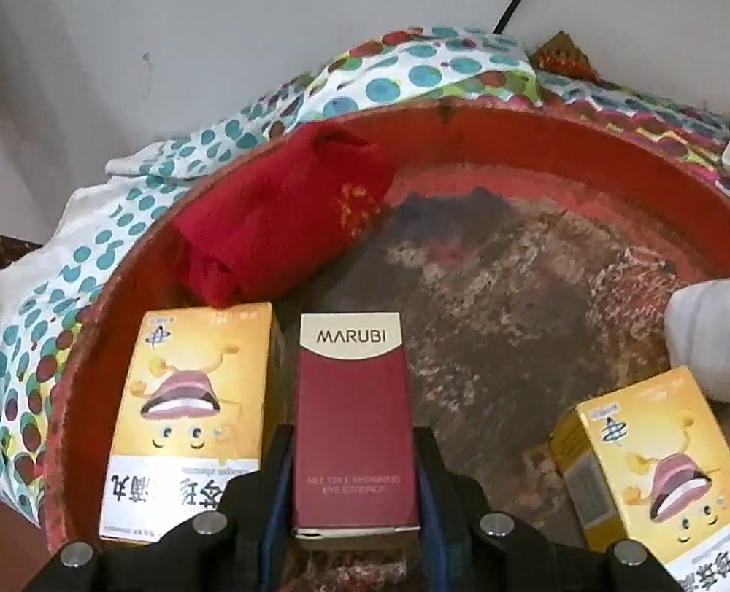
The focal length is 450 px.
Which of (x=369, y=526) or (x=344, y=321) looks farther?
(x=344, y=321)

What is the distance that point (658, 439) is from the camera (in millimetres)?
113

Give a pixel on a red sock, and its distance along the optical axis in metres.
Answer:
[279, 209], 0.159 metres

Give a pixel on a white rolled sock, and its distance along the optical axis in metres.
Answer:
(725,344), 0.125 metres

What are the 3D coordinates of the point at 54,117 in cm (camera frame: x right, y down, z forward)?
(-56.2, -33.8, 63.0)

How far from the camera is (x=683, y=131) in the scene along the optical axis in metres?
0.294

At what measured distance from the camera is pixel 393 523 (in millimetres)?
87

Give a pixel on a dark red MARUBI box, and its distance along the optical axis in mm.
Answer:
(352, 413), 104 mm

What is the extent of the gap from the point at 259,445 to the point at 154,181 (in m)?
0.508

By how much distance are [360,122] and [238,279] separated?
0.123m

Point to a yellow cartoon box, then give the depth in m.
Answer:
(192,421), 0.126 m

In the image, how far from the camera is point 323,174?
0.175 m

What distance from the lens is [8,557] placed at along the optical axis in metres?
0.613

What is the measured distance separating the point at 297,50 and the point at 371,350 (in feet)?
1.462

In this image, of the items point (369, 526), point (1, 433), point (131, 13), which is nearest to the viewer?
point (369, 526)

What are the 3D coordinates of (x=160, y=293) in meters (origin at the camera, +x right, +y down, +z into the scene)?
(-0.084, -0.002, 0.172)

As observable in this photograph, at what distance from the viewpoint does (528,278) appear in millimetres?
196

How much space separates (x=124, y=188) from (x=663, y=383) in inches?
23.47

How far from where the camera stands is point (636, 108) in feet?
1.017

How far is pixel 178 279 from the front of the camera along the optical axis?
178 mm

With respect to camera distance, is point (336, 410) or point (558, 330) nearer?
point (336, 410)
